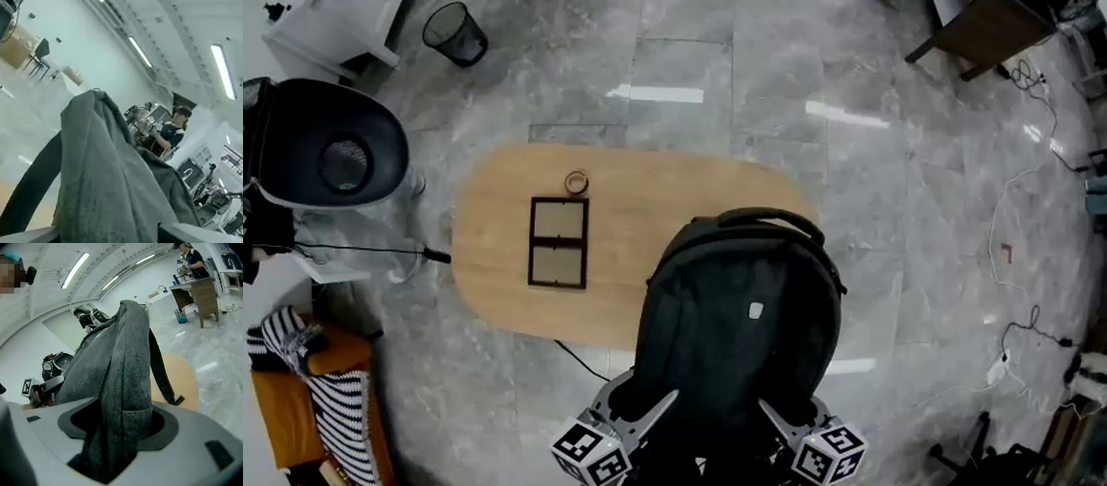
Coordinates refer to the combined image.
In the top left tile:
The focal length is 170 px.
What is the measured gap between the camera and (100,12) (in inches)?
181.76

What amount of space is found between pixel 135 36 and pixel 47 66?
2.547 meters

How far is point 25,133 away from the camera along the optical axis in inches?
62.79

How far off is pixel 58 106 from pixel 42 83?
1.842m

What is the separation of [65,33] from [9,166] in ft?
15.230

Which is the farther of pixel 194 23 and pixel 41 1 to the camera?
pixel 41 1

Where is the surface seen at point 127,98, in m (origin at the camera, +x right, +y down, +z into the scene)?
(0.189, -0.760, 5.716)

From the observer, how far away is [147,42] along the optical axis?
4.563 metres

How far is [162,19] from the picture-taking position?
334.6 cm

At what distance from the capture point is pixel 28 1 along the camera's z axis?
400.2 centimetres

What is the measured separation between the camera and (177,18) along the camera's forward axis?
2877 millimetres

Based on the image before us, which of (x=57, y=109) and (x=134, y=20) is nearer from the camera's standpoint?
(x=57, y=109)

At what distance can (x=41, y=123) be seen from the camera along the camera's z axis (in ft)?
6.787

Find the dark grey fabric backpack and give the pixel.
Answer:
(93, 188)

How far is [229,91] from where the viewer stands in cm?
276.9

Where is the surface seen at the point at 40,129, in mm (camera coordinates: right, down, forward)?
(-941, 80, 1919)

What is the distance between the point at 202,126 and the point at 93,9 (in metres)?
4.260
